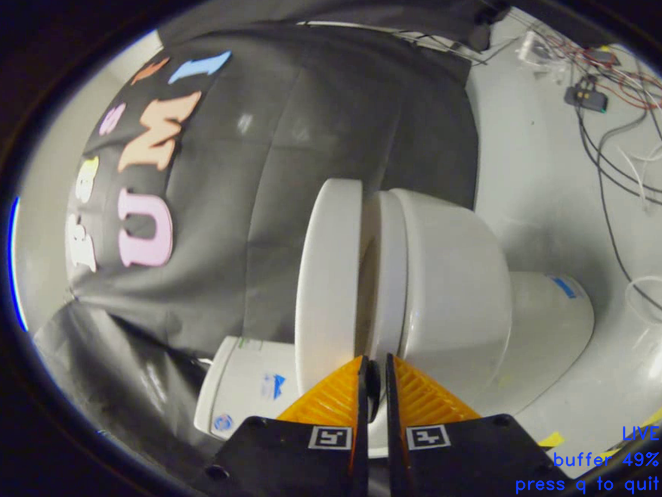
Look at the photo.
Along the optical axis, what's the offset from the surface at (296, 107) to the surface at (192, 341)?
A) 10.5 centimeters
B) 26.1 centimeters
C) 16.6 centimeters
C)
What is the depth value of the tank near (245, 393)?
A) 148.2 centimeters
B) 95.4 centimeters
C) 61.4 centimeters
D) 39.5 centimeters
D)
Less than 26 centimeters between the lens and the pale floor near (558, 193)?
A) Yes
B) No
B)
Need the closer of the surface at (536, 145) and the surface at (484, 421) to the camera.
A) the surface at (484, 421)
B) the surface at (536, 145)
A)
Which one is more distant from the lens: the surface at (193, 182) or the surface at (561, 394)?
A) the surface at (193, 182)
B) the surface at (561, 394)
A)
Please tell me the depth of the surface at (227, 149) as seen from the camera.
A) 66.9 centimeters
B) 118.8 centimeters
A)
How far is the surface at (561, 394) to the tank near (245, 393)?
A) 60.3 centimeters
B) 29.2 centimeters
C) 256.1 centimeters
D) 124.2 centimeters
A)
